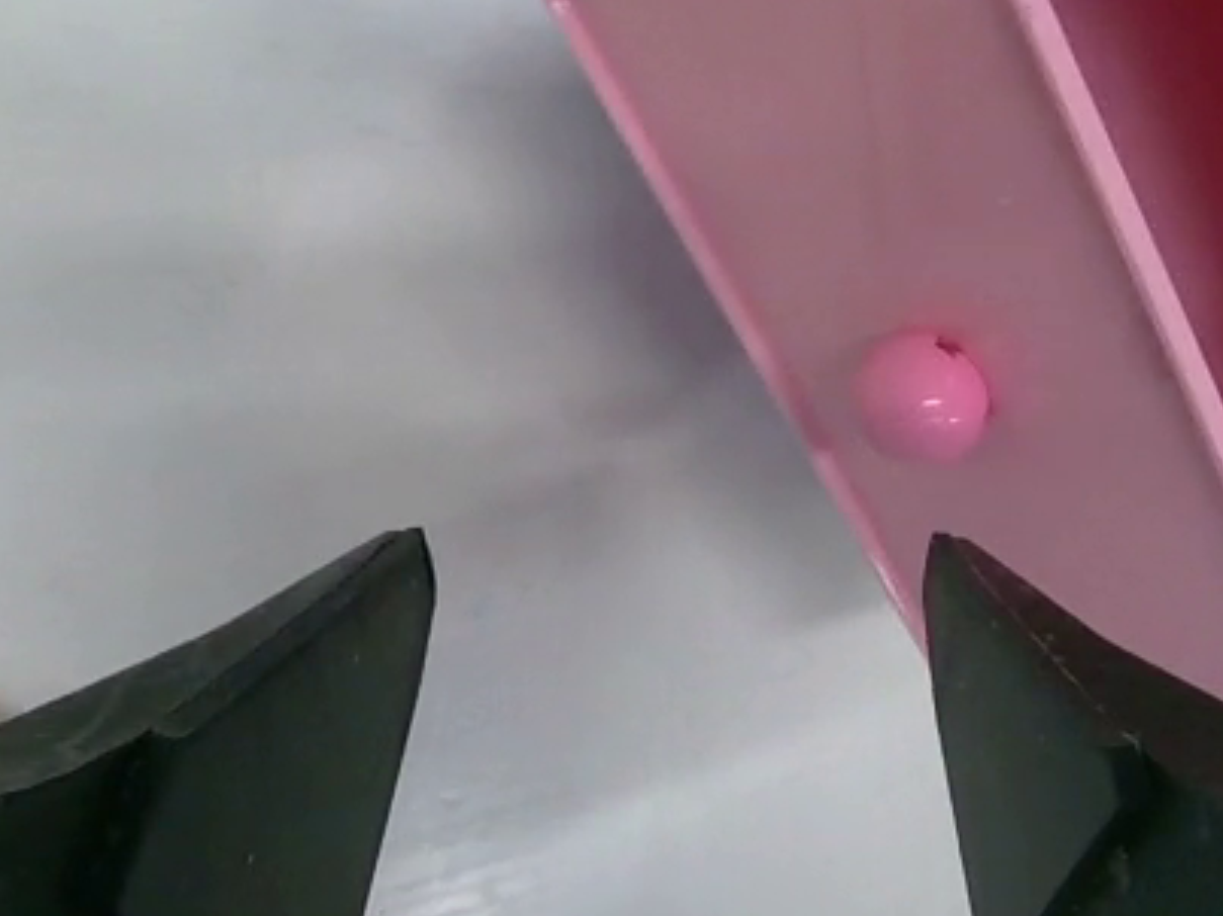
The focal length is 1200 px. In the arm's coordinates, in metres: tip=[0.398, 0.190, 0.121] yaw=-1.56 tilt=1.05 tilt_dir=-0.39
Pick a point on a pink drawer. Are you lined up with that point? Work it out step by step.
Pink drawer: pixel (1087, 210)
Going straight down, the gripper lands at: (389, 532)
Gap right in the image ≈ 0.028 m
Gap up in the image ≈ 0.041 m
Image right, in the arm's axes = (cos(yaw), sin(yaw)) = (cos(-1.56), sin(-1.56)) = (0.011, -1.000)
Image up, in the arm's axes = (-sin(yaw), cos(yaw)) = (1.000, 0.011)
Move = gap right × image right + gap up × image up = 0.028 × (0.011, -1.000) + 0.041 × (1.000, 0.011) = (0.041, -0.028) m
Goal = tip + move = (0.398, 0.190) + (0.041, -0.028) = (0.439, 0.162) m
Distance to move = √(0.041² + (-0.028)²) = 0.050 m
Lined up (within 0.02 m)? 0.050 ≥ 0.02, so no
